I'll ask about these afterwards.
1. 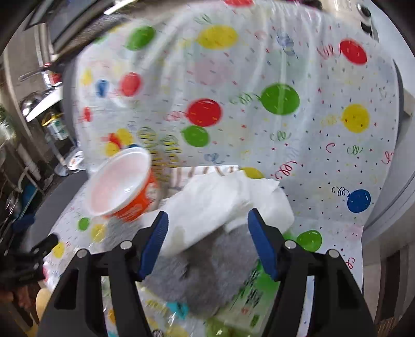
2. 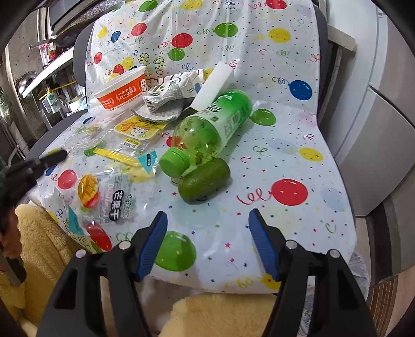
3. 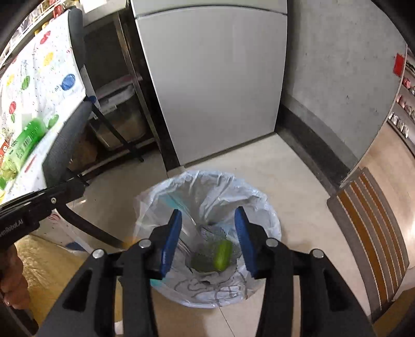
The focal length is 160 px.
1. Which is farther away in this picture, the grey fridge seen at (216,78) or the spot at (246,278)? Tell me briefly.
Farther: the grey fridge seen at (216,78)
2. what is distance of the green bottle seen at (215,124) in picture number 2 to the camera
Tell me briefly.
About 7.4 inches.
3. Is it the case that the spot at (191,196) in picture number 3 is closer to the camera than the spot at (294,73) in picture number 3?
Yes.
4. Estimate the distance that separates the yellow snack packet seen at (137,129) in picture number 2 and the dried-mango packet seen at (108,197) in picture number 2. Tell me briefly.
Around 4.8 inches.
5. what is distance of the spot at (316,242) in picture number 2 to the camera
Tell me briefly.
About 5.3 inches from the camera.
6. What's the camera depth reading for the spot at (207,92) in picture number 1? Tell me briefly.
I'd say 7.7 inches.
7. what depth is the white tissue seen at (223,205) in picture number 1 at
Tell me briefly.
The depth is 5.6 inches.
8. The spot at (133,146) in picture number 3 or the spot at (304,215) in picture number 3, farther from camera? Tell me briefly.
The more distant is the spot at (133,146) in picture number 3.
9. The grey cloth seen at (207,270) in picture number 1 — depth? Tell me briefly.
6.4 inches.
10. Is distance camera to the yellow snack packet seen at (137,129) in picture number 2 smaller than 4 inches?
No.
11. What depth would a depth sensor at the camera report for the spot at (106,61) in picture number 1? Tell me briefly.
Approximately 7.9 inches.
